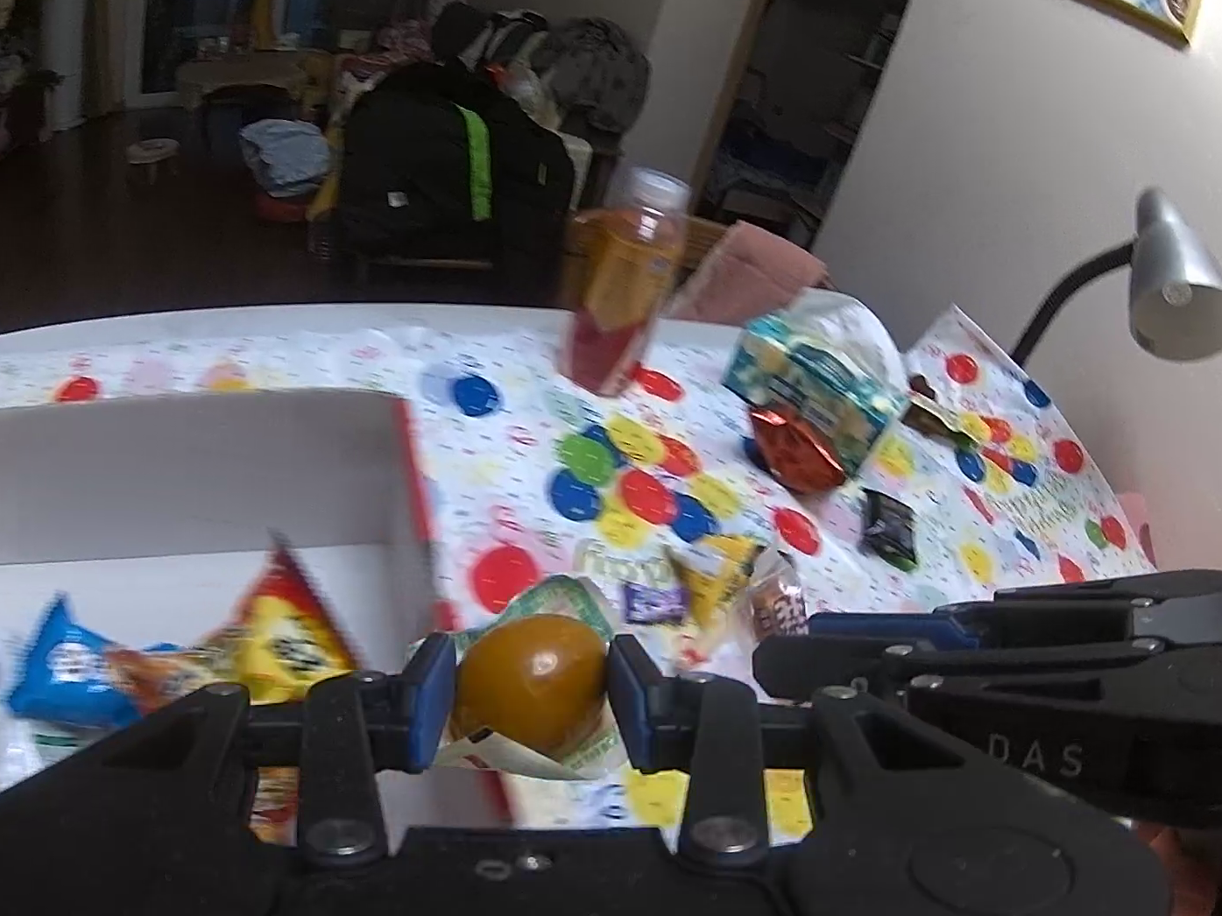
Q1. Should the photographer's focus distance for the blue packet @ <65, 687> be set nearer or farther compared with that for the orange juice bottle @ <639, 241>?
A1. Nearer.

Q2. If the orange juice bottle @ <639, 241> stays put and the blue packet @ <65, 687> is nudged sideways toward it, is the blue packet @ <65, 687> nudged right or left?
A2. Right.

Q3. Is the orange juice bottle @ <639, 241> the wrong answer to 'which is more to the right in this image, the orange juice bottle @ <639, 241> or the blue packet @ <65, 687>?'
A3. No.

